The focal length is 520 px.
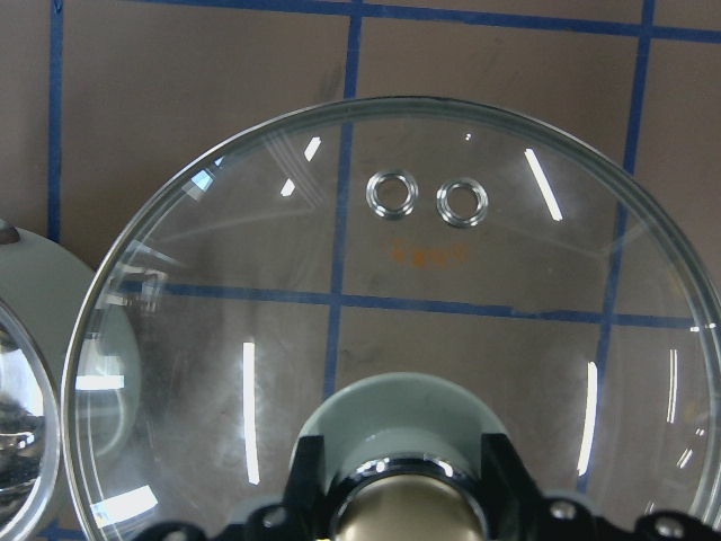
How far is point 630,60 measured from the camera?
42.5cm

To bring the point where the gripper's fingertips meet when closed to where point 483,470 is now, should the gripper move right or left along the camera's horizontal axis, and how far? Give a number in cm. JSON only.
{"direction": "right", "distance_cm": 2.2}

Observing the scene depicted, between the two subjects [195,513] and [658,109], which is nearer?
[195,513]

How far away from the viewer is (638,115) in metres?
0.43

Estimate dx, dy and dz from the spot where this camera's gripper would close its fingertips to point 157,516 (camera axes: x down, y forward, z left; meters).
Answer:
(0.040, 0.048, 0.095)

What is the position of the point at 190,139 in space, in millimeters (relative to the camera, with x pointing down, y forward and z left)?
(-106, 432, 146)

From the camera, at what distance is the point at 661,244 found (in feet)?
0.59

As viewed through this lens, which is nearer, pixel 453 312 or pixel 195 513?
pixel 195 513

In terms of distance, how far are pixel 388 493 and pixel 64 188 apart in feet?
1.39

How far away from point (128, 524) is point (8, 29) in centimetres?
41.8

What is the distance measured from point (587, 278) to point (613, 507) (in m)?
0.18

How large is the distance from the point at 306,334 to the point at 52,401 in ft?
0.55

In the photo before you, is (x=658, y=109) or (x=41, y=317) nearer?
(x=41, y=317)

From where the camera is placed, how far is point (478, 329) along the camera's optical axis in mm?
415

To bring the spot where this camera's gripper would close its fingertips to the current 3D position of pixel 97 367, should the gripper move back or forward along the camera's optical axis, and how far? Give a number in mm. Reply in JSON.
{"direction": "forward", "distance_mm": 29}

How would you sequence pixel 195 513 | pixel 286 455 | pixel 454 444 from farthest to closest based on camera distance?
pixel 286 455 > pixel 195 513 > pixel 454 444

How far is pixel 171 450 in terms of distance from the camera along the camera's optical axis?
0.22m

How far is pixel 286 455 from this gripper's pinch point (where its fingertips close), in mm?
145

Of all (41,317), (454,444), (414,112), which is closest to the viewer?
(454,444)

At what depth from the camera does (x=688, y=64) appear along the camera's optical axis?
0.43m

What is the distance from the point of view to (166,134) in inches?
16.99

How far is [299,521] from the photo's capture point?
0.11m

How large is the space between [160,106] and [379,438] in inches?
14.99

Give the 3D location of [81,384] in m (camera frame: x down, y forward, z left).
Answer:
(0.042, 0.185, 0.102)

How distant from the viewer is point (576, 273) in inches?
16.63

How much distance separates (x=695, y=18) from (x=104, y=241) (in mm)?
524

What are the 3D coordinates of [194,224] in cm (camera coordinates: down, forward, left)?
(-1.6, 19.5, 6.5)
